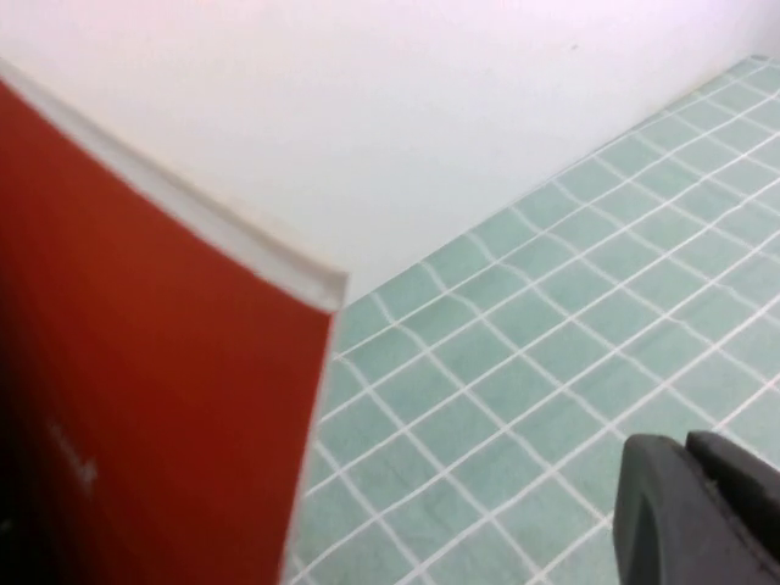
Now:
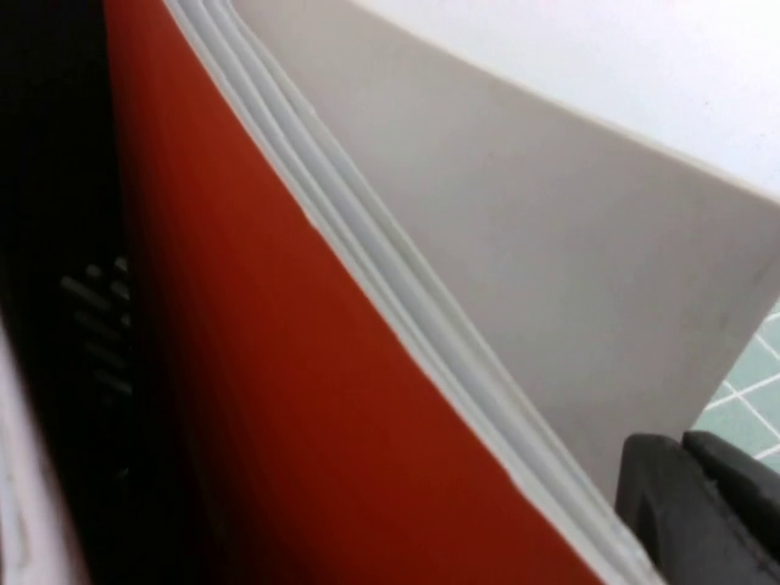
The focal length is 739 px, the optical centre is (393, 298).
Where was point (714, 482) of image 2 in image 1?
on the gripper
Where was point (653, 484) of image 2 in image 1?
on the gripper
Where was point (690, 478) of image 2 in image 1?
on the gripper
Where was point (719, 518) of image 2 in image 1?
on the gripper
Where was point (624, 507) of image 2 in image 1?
on the gripper
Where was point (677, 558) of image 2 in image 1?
on the gripper
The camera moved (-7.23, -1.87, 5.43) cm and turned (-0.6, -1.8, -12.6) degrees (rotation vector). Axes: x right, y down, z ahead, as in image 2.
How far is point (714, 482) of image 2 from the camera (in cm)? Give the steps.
In image 1: it moves with the camera, so can't triangulate
Depth by eye ≈ 9.7 cm
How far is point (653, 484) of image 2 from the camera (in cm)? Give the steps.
In image 1: it moves with the camera, so can't triangulate
Depth by eye ≈ 9.7 cm
